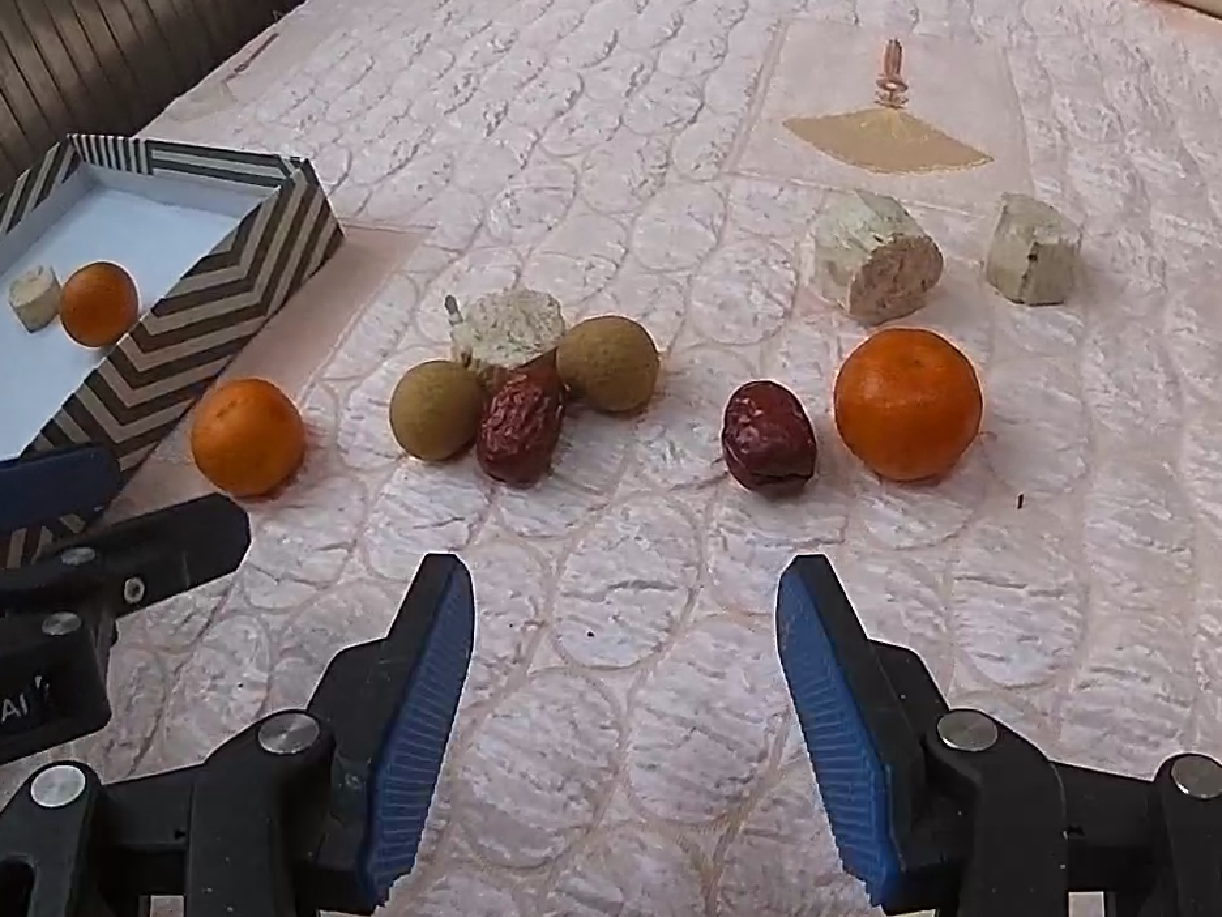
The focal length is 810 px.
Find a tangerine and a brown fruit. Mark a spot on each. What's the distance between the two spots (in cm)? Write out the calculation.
Tangerine: pixel (906, 397), depth ≈ 16.4 cm
Brown fruit: pixel (769, 439), depth ≈ 17.4 cm
Offset in the image plane ≈ 3.0 cm
Depth offset = 17.4 − 16.4 = 1.0 cm
Straight-line distance = √(offset in the image plane² + depth offset²) = √(3.0² + 1.0²) = 3.2 cm
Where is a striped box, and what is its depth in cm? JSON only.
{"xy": [152, 374], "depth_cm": 22.0}
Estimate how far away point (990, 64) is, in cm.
29.6
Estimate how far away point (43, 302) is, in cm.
28.7
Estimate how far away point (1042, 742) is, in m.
0.129
